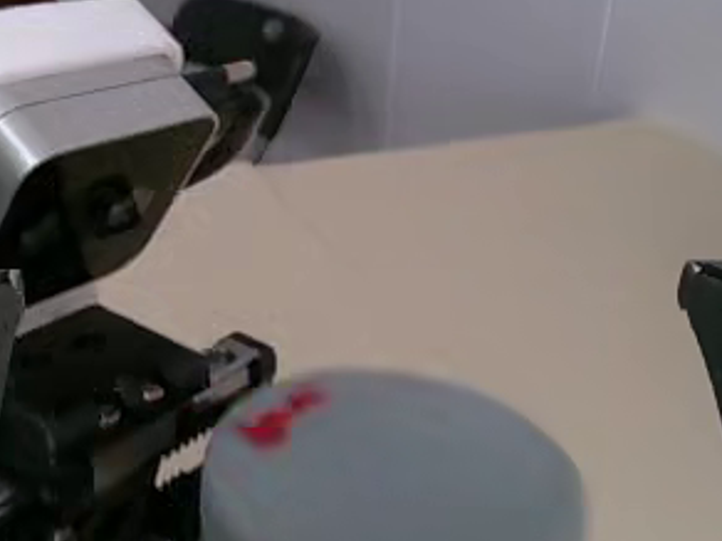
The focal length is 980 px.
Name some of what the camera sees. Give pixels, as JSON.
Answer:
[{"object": "lid", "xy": [394, 487]}]

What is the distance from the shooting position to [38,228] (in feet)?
0.451

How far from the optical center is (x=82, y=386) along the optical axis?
16.1 centimetres

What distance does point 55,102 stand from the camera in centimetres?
13.0

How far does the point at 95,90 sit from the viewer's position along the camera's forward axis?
0.445 feet

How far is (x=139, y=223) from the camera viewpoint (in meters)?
0.163

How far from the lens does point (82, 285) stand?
172 mm

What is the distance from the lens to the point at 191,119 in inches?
5.70

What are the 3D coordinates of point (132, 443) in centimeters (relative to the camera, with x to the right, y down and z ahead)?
(-3.7, 2.8, 15.7)

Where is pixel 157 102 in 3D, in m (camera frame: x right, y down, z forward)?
(-0.030, -0.025, 0.142)

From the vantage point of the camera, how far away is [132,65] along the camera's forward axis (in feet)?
0.474
